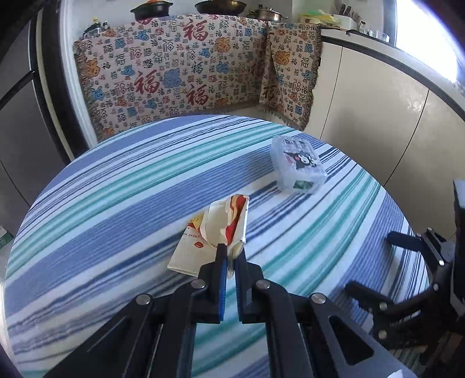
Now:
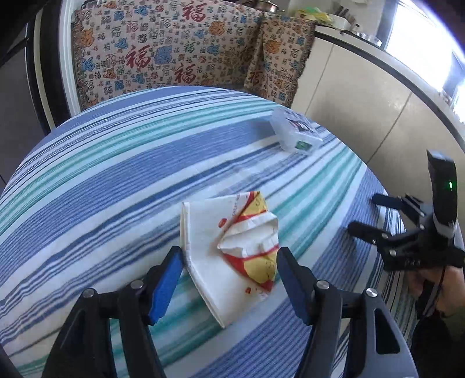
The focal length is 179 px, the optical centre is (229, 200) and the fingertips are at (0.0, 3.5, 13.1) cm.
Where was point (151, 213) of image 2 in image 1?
[131, 274]
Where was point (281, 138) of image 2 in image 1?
[279, 176]
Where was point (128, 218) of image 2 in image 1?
[112, 277]
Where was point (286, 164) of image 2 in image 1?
[279, 212]
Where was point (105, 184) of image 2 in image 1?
[94, 242]
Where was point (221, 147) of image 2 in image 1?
[206, 197]
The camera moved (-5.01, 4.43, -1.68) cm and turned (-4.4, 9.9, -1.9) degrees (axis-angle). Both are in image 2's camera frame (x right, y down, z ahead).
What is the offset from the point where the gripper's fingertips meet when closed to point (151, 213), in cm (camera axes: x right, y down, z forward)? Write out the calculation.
Same point in image 1: (131, 274)
Lens distortion: too large to triangulate
Depth by eye ≈ 13.9 cm
Right of the camera ≈ -6.5 cm
Down from the camera ≈ 1.1 cm
From the fingertips = (right, down, depth) − fingertips = (-6.5, 1.1, 13.9) − (0.0, 3.5, 13.1) = (-6.5, -2.4, 0.8) cm
If I closed now, would that point be between the fingertips? no
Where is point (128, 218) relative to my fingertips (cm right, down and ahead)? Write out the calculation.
Same point in image 1: (112, 277)
Lens distortion: too large to triangulate
Depth by eye ≈ 13.2 cm
Right of the camera ≈ -8.4 cm
Down from the camera ≈ 1.5 cm
From the fingertips = (right, down, depth) − fingertips = (-8.4, 1.5, 13.2) − (0.0, 3.5, 13.1) = (-8.4, -2.0, 0.1) cm
If I closed now, would that point be between the fingertips? no
